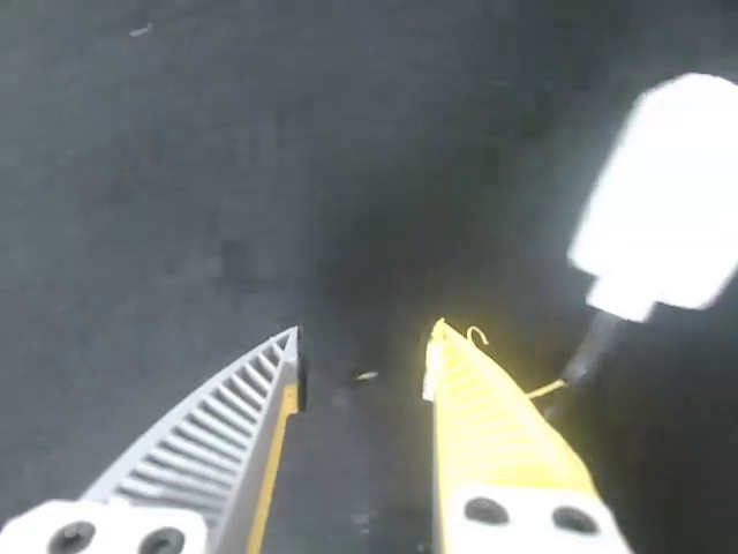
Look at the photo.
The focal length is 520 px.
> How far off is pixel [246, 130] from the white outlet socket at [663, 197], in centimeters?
10.3 centimeters
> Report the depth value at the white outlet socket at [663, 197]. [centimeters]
12.0 centimeters
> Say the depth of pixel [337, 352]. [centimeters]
14.5 centimeters
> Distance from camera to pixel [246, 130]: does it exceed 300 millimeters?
No
